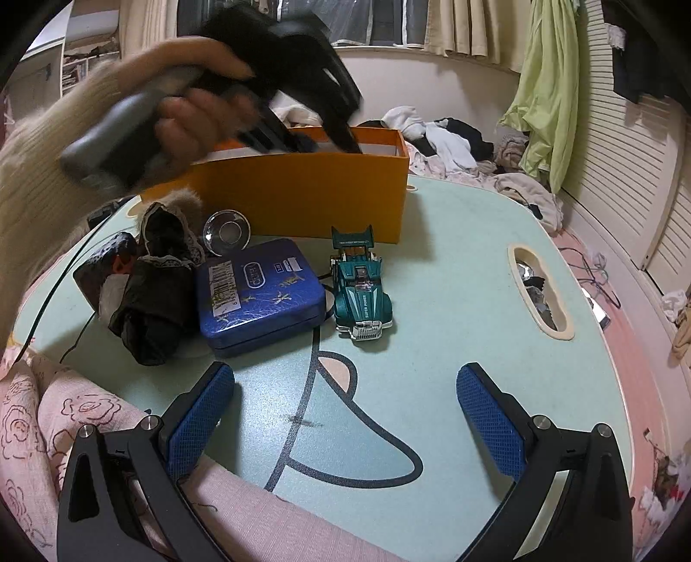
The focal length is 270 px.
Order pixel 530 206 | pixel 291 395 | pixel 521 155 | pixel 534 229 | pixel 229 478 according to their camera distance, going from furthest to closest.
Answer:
pixel 521 155 > pixel 530 206 > pixel 534 229 > pixel 291 395 > pixel 229 478

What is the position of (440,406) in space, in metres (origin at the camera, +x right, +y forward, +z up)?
(0.040, 0.098, -0.048)

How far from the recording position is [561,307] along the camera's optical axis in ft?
0.443

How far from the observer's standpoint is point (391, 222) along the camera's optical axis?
6.62 inches

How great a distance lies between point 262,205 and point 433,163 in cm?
89.7

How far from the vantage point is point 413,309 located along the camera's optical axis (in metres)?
0.141

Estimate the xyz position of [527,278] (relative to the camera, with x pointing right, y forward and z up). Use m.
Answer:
(0.134, 0.161, 0.008)

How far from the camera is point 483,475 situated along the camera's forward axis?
7.3cm

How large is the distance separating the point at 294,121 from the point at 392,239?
4.098ft

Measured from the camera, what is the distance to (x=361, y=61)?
0.986 m

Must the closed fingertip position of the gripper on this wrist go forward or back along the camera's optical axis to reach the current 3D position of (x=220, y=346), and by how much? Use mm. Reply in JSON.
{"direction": "back", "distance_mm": 22}

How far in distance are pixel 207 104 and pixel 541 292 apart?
0.757 feet

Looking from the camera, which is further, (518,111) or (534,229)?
(518,111)

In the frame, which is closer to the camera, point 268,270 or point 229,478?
point 229,478

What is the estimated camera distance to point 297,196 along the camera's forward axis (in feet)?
0.525

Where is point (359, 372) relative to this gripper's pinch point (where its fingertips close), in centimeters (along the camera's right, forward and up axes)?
(0.6, -1.6, 0.0)

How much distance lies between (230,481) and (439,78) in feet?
4.989

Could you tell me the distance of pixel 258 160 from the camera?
14.3 centimetres

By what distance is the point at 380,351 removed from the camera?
0.397 ft

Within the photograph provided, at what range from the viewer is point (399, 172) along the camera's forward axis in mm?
143

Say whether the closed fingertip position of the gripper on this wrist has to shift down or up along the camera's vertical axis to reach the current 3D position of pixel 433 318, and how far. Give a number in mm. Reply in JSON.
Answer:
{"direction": "up", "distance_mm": 21}

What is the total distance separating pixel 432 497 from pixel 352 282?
101 millimetres

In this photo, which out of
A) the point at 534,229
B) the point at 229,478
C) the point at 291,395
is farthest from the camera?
the point at 534,229

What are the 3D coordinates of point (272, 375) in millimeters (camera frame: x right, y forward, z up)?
(-32, 111, -38)

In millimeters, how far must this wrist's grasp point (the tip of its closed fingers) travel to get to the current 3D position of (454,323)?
61

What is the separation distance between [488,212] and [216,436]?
28.5 centimetres

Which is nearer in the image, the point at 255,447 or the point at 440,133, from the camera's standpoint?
the point at 255,447
